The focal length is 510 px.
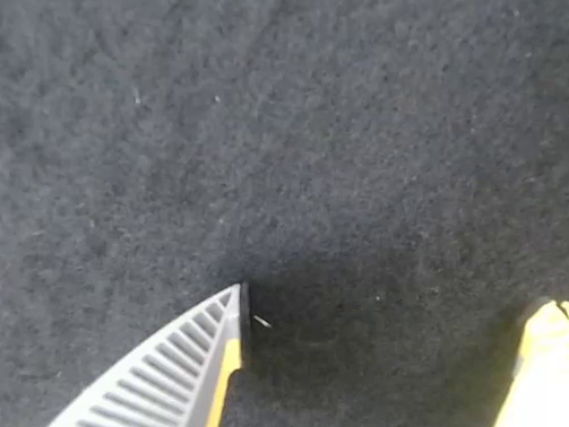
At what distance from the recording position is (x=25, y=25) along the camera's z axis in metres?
0.09

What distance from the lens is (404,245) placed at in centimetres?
11.4

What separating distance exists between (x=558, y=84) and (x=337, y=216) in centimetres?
5.1

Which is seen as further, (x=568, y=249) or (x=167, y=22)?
(x=568, y=249)

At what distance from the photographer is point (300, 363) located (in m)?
0.12

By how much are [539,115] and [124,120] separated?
0.08 metres

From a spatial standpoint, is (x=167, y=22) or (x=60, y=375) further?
(x=60, y=375)

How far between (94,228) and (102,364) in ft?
0.11

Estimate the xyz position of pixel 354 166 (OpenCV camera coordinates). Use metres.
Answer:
(0.014, -0.010, 0.107)

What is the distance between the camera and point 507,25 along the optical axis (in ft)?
0.33

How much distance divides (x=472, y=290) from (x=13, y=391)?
108 millimetres

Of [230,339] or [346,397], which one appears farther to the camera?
[346,397]

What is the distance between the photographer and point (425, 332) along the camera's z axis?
0.398 feet

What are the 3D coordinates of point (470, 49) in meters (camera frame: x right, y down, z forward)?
(0.036, -0.032, 0.101)

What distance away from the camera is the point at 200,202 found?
107 mm

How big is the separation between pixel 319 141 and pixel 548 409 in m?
0.06

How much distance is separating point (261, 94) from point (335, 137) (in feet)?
0.06

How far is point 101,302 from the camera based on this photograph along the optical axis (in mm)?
112

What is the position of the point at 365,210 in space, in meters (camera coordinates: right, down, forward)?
(0.017, -0.001, 0.110)

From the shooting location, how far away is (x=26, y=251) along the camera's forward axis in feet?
0.35

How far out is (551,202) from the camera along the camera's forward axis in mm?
113
